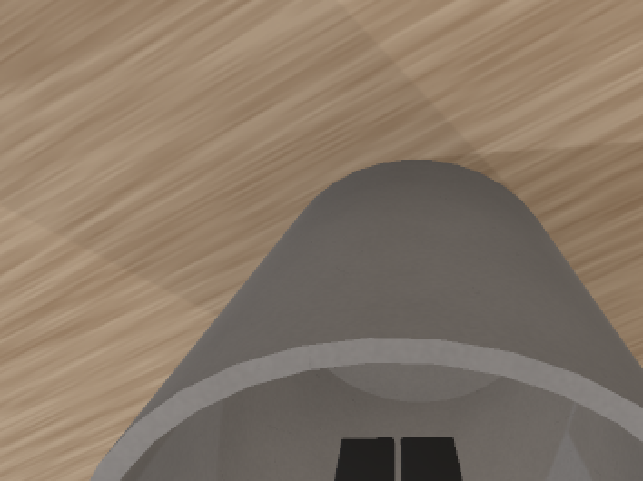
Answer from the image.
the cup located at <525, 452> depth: 6 in
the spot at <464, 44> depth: 6 in
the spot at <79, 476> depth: 8 in
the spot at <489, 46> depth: 6 in
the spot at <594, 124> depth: 6 in
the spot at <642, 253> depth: 6 in
